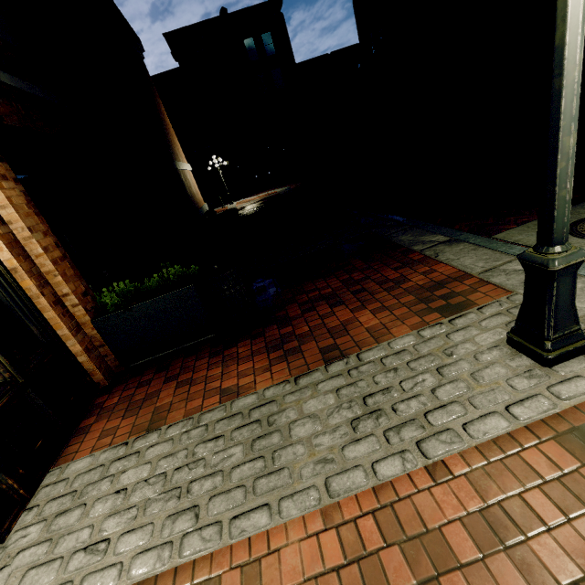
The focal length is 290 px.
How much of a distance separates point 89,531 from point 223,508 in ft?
3.59

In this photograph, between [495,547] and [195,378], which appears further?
[195,378]

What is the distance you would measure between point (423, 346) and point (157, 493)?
8.57 feet

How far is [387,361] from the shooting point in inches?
111

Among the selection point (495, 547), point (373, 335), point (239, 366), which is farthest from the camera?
point (239, 366)

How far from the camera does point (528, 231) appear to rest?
4508 mm

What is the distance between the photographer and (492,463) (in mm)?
1807

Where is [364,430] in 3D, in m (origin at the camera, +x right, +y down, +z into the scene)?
(0.55, 1.06, 2.23)

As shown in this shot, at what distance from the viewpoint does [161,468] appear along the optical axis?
250 centimetres

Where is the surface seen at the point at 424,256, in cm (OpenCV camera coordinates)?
(209, -57, 463)

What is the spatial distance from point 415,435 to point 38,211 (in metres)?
5.19

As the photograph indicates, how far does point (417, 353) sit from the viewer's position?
2.78 meters

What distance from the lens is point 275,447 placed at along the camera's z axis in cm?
234

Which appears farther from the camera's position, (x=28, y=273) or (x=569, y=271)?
(x=28, y=273)

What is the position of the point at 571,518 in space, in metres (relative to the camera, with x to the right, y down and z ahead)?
(1.42, 1.15, 1.49)

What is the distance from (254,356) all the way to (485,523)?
2.56 m

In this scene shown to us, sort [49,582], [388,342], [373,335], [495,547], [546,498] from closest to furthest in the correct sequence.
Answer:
[495,547] → [546,498] → [49,582] → [388,342] → [373,335]

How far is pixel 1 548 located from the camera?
2287 millimetres

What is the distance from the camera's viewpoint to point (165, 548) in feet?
6.29

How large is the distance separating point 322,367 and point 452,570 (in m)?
1.74

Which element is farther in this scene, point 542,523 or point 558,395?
point 558,395

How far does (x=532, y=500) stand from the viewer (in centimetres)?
159

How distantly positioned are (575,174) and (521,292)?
17.5 ft
